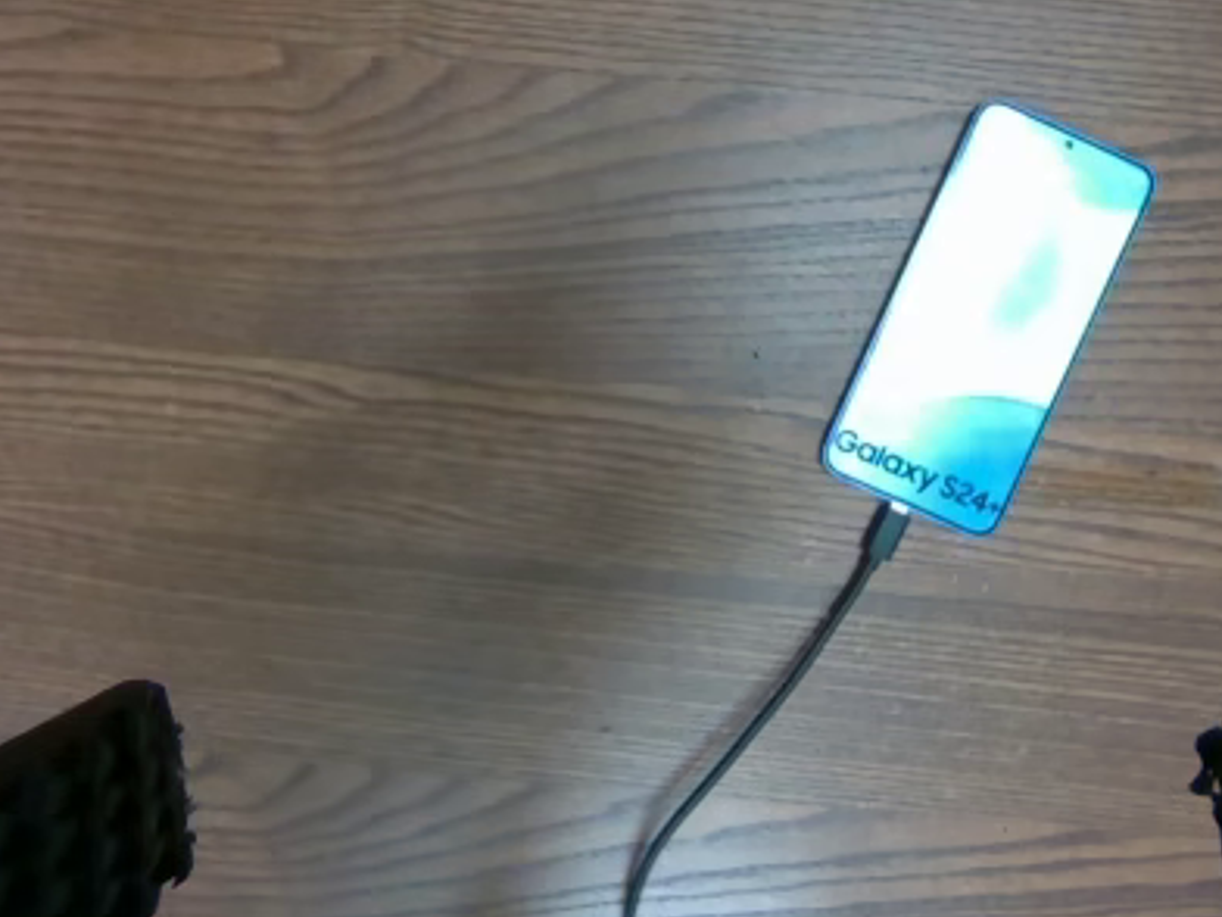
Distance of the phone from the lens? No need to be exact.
15 in.
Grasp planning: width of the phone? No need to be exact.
3 in.
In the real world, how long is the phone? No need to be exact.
6 in.
